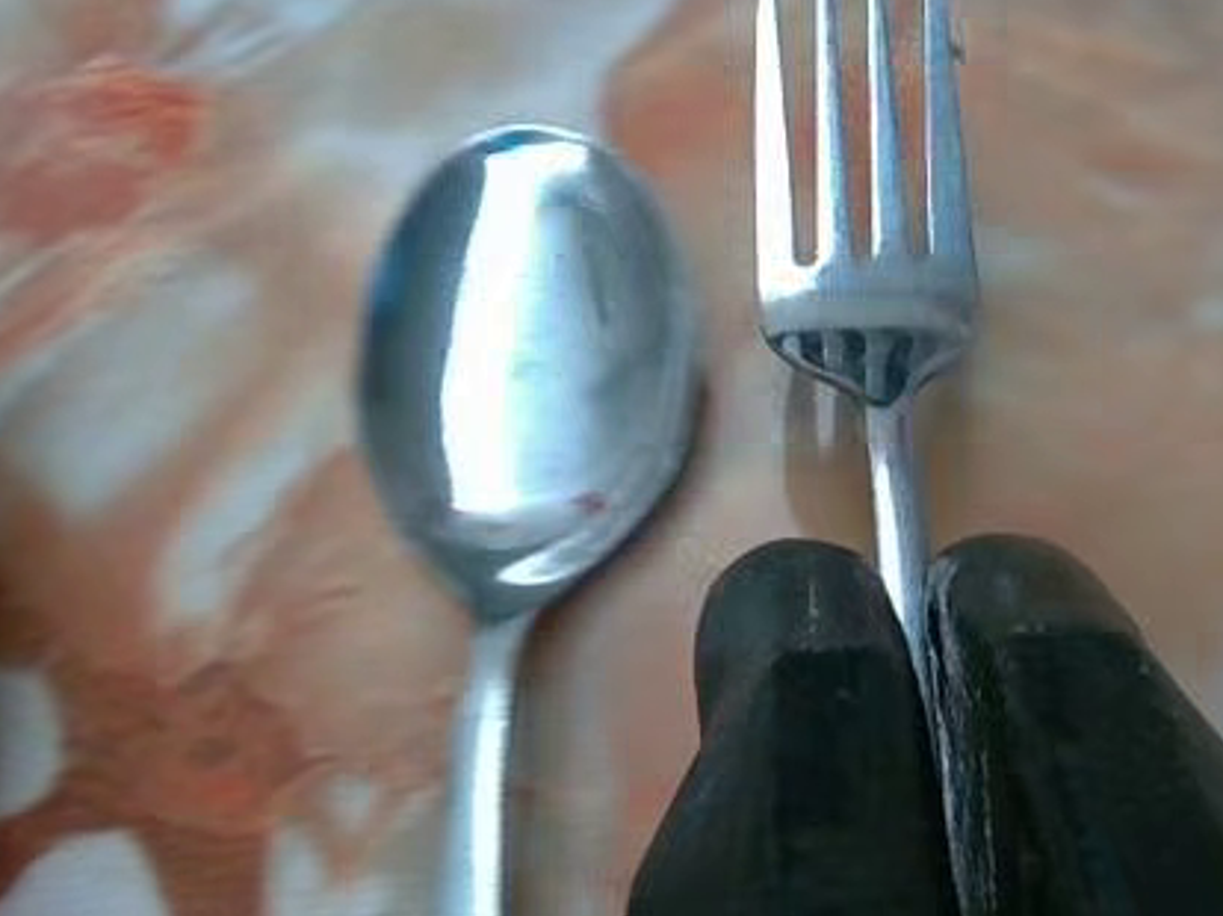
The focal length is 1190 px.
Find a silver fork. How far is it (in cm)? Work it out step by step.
Location: (872, 317)
Opposite edges: (764, 312), (977, 306)
Size in the image = sqrt((977 - 764)**2 + (312 - 306)**2) = 213 px
True size ~ 2.6 cm
Distance = focal length * true size / size in the image = 1190 * 2.6 / 213 = 14.5 cm
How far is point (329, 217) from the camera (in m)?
0.181
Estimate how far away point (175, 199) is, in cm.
18.9
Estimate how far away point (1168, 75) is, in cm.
16.7
